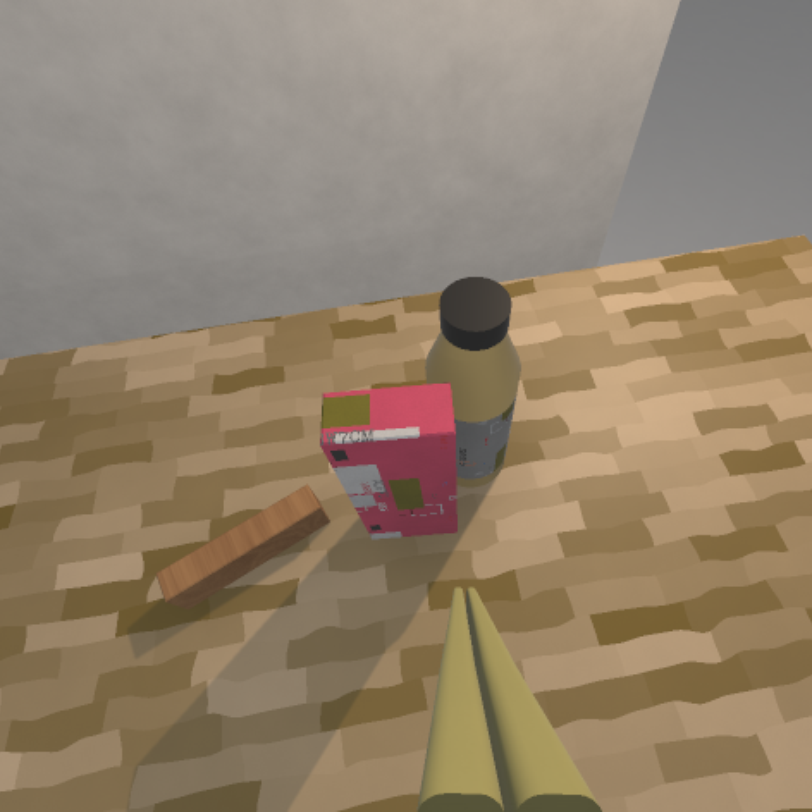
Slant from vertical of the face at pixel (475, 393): 19°
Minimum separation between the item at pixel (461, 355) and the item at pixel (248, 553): 8 centimeters
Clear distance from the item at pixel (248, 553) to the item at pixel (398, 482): 3 centimeters
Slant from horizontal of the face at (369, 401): 0°
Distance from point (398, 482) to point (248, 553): 11 centimeters
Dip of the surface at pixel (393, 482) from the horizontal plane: 90°
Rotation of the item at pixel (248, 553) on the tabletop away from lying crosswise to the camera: 31°
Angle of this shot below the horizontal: 59°
